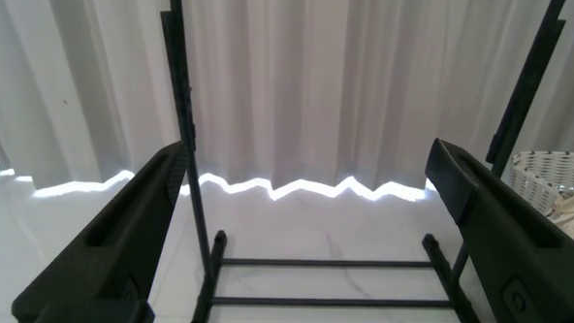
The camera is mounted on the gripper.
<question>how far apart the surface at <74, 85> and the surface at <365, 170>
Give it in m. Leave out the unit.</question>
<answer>1.22</answer>
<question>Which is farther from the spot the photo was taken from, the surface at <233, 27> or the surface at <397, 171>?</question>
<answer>surface at <397, 171></answer>
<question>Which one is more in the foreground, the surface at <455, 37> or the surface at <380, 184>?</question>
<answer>surface at <455, 37></answer>
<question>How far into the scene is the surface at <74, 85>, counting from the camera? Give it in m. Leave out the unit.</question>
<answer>1.19</answer>
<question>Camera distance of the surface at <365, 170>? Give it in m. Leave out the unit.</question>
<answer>1.39</answer>
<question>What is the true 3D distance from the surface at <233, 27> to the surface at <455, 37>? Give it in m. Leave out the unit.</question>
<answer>0.79</answer>
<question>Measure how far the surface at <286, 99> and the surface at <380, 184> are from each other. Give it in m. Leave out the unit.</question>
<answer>0.56</answer>
